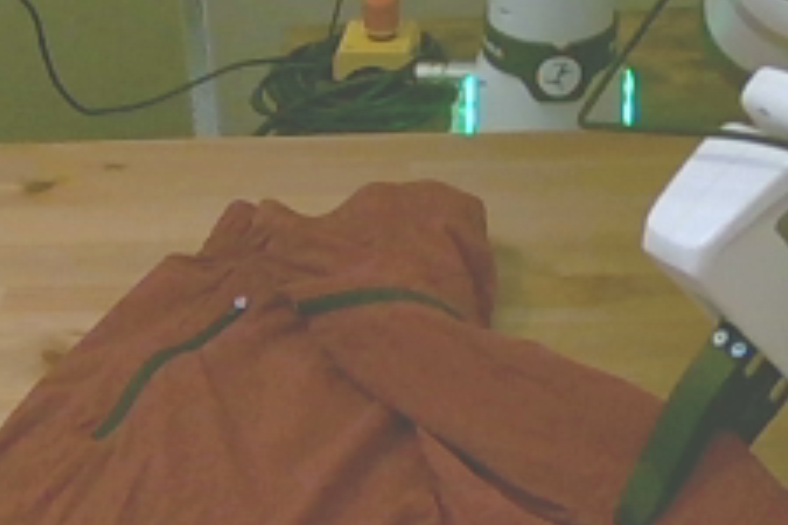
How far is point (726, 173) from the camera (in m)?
0.563
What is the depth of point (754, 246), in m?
0.565
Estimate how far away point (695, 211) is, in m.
0.560
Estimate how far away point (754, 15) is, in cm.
63.8
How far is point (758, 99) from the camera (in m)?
0.586
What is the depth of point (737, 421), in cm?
61.7
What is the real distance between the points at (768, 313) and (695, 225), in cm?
6.3
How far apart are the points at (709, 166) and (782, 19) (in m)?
0.099
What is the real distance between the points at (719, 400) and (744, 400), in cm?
1.7
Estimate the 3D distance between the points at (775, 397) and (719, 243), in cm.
11.4
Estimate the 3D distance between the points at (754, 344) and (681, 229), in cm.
7.9
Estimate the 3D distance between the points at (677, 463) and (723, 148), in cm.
14.4
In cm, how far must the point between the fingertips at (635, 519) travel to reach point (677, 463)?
3.6
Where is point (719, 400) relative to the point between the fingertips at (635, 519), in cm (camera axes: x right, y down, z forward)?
3.3, -5.7, -1.9
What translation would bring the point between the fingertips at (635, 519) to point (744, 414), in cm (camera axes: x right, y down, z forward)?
4.8, -4.9, -0.6
